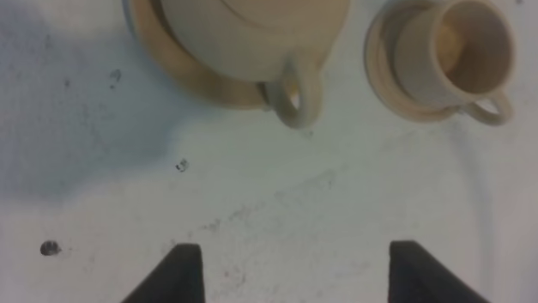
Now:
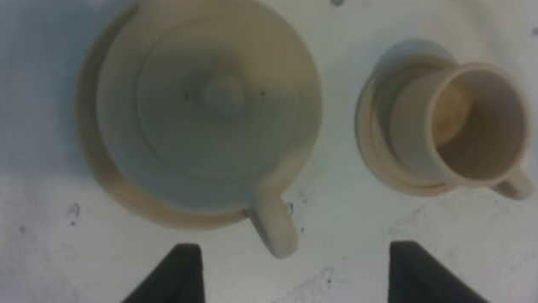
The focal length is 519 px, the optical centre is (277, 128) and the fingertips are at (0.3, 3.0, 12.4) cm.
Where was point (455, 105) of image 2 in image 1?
[449, 46]
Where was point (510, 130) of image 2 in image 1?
[498, 59]
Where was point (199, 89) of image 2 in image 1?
out of view
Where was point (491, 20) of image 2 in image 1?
out of view
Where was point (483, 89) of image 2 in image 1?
[476, 27]
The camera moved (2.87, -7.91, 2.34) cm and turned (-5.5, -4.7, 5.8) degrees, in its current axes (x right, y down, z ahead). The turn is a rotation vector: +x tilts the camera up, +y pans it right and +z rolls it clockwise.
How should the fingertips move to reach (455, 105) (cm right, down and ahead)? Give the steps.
Match in image 1: (449, 46)
Lens distortion: small
With the camera's turn undone = (449, 46) rotated by (5.5, 4.7, -5.8) degrees = (490, -30)
Parallax in y = -30 - 105 = -135 px
Pixels from centre = -30 - 128 = -158 px
Depth = (focal length * move down - pixels from centre * move ahead) / parallax = (519 * (-7.91) - (-158) * 2.34) / (-135) = (-4105.29 - (-369.72)) / (-135) = -3735.57 / (-135) = 27.7 cm
Right of the camera = (x - centre x) * depth / focal length = (455 - 277) * 27.7 / 519 = 9.5 cm
Down from the camera = (y - centre y) * depth / focal length = (105 - 128) * 27.7 / 519 = -1.2 cm
From the fingertips = (right, down, depth) - fingertips = (9.5, -1.2, 27.7) - (0.3, 3.0, 12.4) = (9.2, -4.2, 15.3) cm
Between the fingers? no
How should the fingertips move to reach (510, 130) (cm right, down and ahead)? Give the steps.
Match in image 1: (498, 59)
Lens distortion: small
With the camera's turn undone = (498, 59) rotated by (5.5, 4.7, -5.8) degrees = (544, -22)
Parallax in y = -22 - 130 = -152 px
Pixels from centre = -22 - 128 = -150 px
Depth = (focal length * move down - pixels from centre * move ahead) / parallax = (519 * (-7.91) - (-150) * 2.34) / (-152) = (-4105.29 - (-351)) / (-152) = -3754.29 / (-152) = 24.7 cm
Right of the camera = (x - centre x) * depth / focal length = (510 - 277) * 24.7 / 519 = 11.1 cm
Down from the camera = (y - centre y) * depth / focal length = (130 - 128) * 24.7 / 519 = 0.1 cm
From the fingertips = (right, down, depth) - fingertips = (11.1, 0.1, 24.7) - (0.3, 3.0, 12.4) = (10.8, -2.9, 12.3) cm
Between the fingers? no
